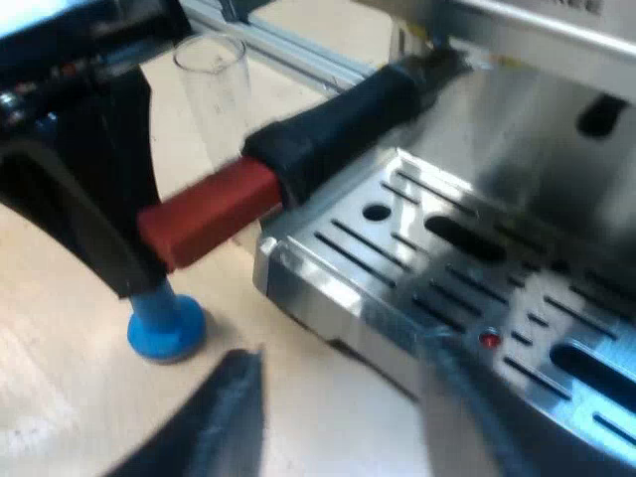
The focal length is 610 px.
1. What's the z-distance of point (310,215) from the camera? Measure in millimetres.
400 millimetres
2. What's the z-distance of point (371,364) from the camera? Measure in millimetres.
380 millimetres
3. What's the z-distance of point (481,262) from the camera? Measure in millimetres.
358 millimetres
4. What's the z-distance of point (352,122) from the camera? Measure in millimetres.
243 millimetres
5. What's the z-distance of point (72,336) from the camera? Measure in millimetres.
413 millimetres
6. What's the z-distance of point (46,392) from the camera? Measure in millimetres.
385 millimetres
